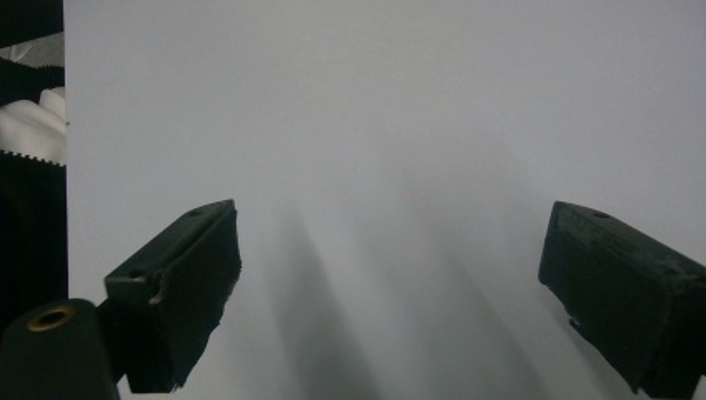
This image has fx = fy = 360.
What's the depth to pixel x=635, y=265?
6.5 cm.

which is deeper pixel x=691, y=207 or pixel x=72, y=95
Pixel x=72, y=95.

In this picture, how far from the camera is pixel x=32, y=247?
16.7 cm.

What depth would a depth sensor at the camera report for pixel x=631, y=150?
14.7 cm.

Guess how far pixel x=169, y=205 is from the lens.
15.8 cm.

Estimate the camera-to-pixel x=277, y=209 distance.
15.1 cm.

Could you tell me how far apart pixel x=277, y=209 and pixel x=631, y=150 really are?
14.8 cm.

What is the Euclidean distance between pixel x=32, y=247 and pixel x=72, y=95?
9.3 cm.

